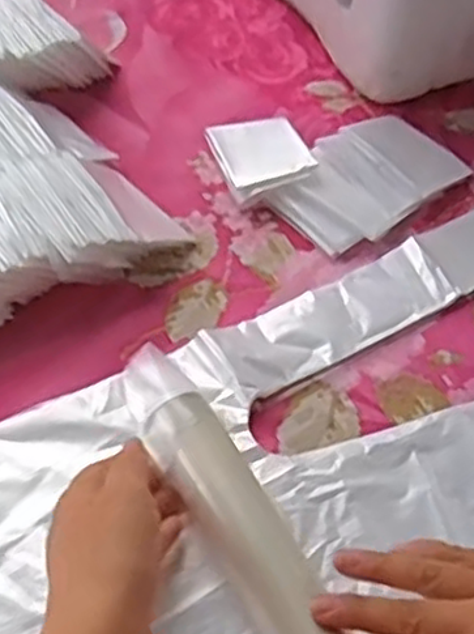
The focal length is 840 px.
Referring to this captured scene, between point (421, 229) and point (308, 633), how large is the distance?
12.10 inches

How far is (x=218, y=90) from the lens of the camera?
68.0 cm

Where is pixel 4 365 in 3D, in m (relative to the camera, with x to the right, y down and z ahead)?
(-0.141, 0.029, 0.514)

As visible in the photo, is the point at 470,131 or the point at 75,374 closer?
the point at 75,374

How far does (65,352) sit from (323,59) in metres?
0.35

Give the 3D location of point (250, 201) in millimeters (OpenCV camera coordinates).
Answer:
(9, -83, 600)

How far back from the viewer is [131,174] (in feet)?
2.03

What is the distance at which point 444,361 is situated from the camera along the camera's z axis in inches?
20.95

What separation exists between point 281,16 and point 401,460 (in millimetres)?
438

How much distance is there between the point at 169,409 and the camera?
464 mm

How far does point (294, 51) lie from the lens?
2.349ft

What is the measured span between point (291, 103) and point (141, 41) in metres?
0.15

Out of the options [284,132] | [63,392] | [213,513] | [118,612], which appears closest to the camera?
[118,612]

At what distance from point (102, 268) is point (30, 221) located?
5.5 cm

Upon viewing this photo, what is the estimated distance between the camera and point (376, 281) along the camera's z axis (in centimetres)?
56.5

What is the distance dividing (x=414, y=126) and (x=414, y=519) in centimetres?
32.3

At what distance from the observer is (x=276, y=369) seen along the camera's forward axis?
513mm

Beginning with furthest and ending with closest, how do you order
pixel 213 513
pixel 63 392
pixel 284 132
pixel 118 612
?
pixel 284 132, pixel 63 392, pixel 213 513, pixel 118 612

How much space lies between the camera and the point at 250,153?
0.61 metres

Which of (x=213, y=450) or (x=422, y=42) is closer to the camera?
(x=213, y=450)

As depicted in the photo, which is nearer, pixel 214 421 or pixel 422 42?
pixel 214 421

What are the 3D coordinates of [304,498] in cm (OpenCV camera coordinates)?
(3.8, 10.1, 46.9)

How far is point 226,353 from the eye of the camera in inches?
20.18
